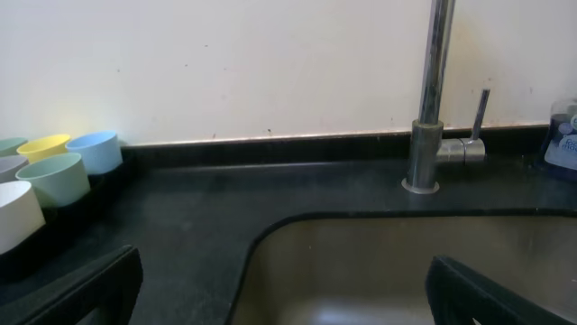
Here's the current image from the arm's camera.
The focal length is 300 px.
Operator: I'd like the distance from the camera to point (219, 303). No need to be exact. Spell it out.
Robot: Eleven inches.
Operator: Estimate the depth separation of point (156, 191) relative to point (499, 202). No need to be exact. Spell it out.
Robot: Four inches.
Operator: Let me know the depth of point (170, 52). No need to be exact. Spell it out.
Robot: Eighteen inches.
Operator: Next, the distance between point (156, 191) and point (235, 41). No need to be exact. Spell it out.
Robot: Ten inches.
